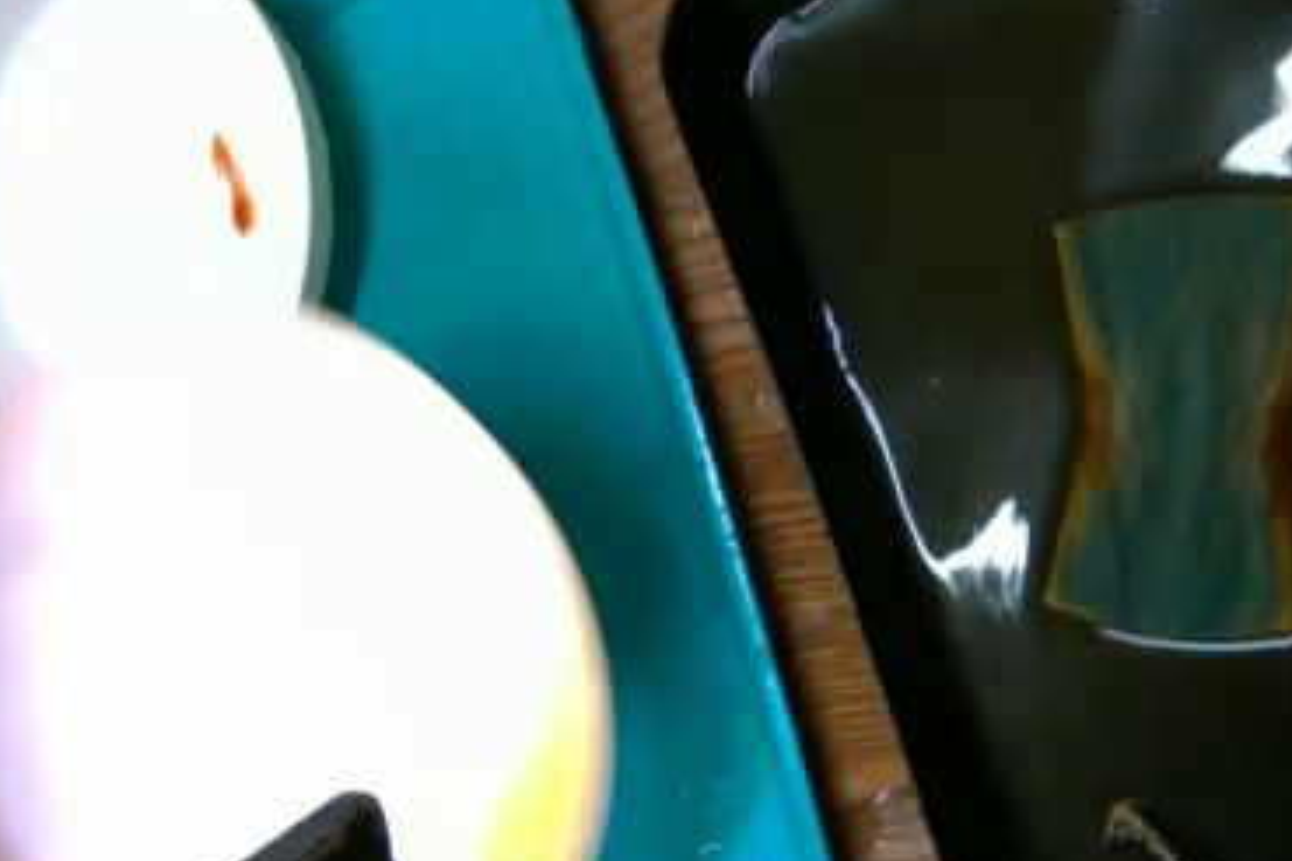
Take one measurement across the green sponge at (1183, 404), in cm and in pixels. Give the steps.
True size ~ 9.4 cm
Edges: (1176, 646), (1189, 198)
Size in pixels = sqrt((1189 - 1176)**2 + (646 - 198)**2) = 448 px
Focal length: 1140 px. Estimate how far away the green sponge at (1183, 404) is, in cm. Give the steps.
Depth = focal length * true size / size in pixels = 1140 * 9.4 / 448 = 23.9 cm
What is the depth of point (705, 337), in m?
0.320
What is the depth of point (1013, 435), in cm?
27.8
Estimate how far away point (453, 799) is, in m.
0.246
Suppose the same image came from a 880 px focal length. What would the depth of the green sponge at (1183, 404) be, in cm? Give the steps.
Depth = focal length * true size / size in pixels = 880 * 9.4 / 448 = 18.5 cm
